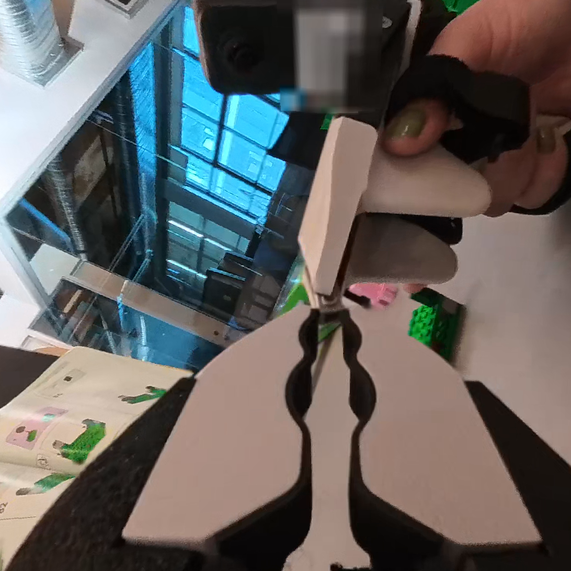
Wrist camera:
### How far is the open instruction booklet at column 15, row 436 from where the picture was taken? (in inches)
18.5

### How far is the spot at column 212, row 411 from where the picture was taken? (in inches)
3.4

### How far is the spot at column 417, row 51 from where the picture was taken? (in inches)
8.0

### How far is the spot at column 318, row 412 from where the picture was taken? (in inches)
17.9

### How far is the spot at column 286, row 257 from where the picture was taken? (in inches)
178.1

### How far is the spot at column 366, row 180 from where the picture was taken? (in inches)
5.4

